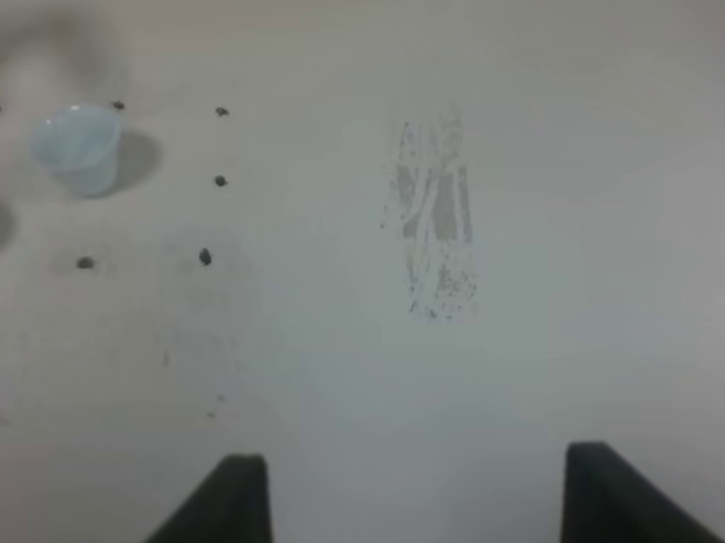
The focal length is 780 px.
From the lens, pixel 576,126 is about 53.5 centimeters away.
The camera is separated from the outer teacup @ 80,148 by 50.5 centimeters.
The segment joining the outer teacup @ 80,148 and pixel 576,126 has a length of 32.7 centimeters.
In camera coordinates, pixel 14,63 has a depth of 60.1 centimeters.
